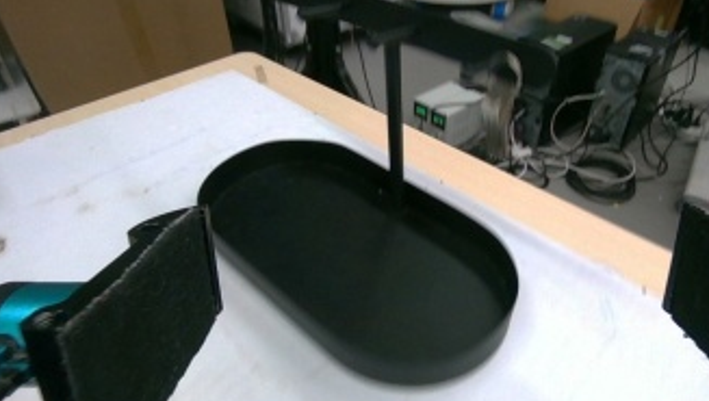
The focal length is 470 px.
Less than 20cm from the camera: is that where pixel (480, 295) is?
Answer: no
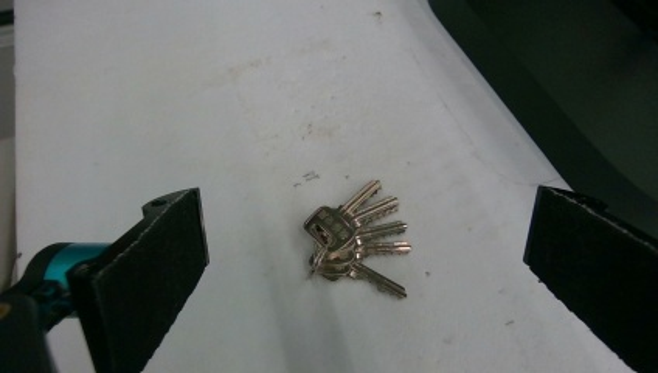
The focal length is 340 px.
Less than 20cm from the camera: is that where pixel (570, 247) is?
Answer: yes
